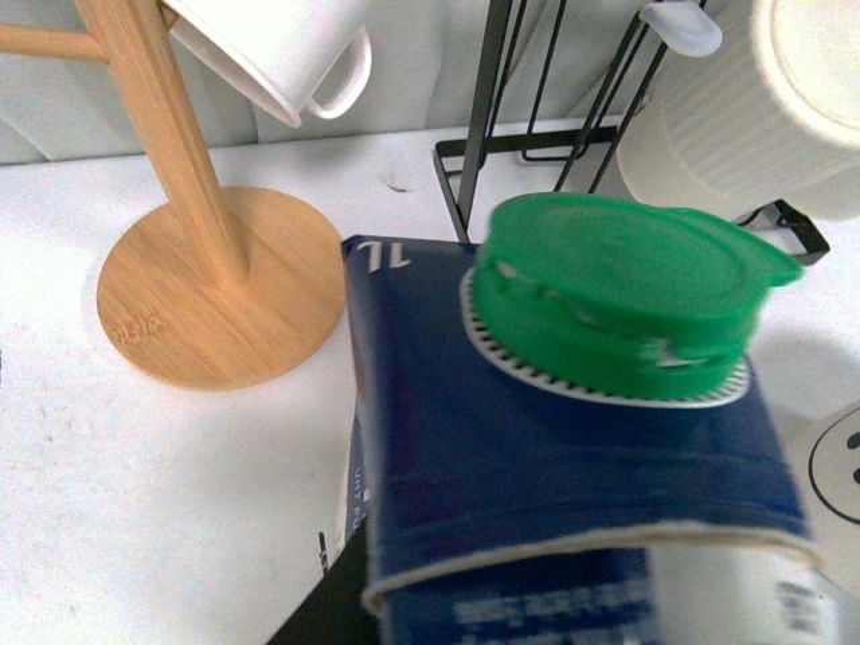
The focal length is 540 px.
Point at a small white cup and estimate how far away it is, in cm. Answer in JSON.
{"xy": [273, 47], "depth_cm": 17.4}
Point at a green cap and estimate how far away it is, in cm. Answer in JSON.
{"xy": [628, 298], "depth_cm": 8.0}
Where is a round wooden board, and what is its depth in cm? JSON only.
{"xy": [202, 336], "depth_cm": 25.6}
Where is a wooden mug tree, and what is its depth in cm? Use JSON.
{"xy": [219, 294], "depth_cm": 26.8}
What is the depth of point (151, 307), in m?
0.261
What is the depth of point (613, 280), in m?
0.083
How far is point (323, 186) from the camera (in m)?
0.329
